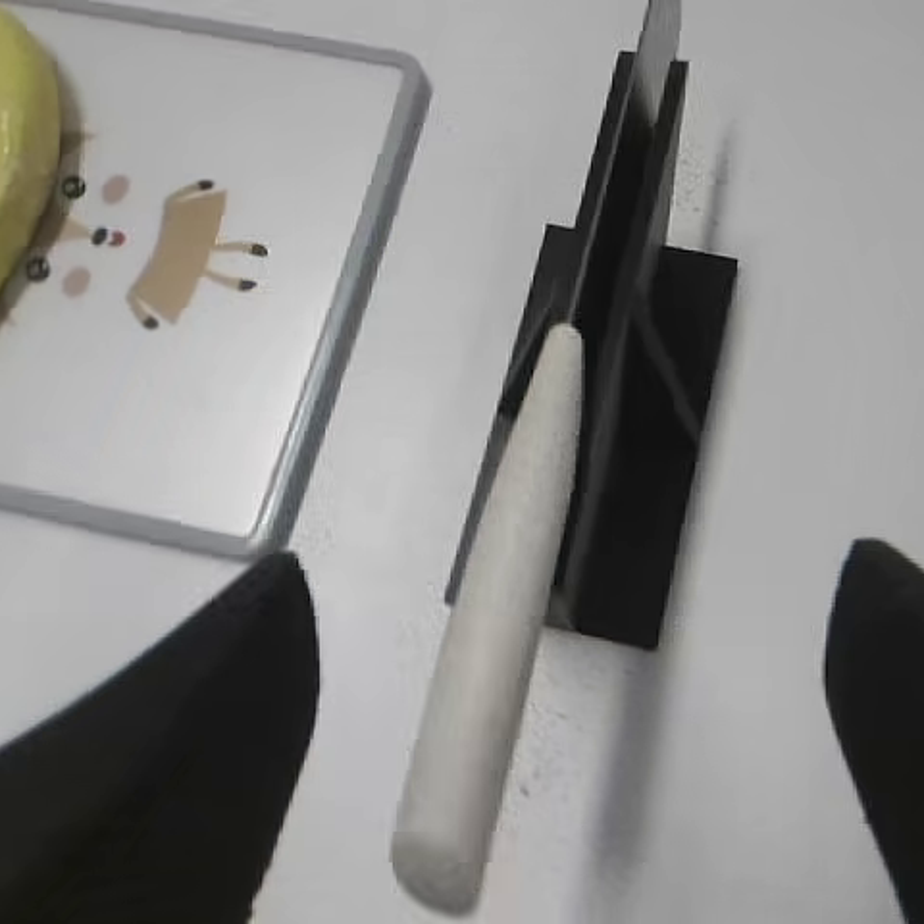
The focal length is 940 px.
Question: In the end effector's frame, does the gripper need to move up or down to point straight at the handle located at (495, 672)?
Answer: down

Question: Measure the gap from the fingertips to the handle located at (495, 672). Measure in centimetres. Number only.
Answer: 8.0

